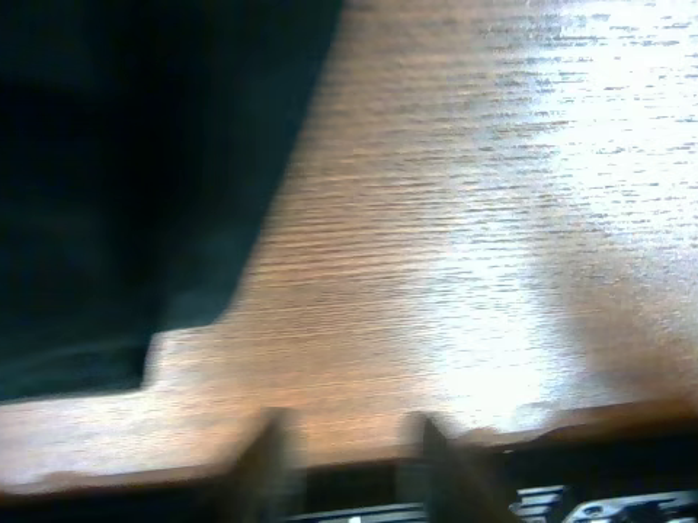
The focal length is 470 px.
the spot at pixel x=21, y=308 depth estimate:
12.9 centimetres
depth to the spot at pixel x=307, y=249:
13.1 centimetres
measured depth of the spot at pixel x=98, y=253:
12.2 centimetres
the spot at pixel x=500, y=499 range from camera:
7.3 centimetres
greater camera distance (the spot at pixel x=322, y=308, the spot at pixel x=612, y=435):
the spot at pixel x=612, y=435
camera range to the spot at pixel x=159, y=372:
16.7 centimetres
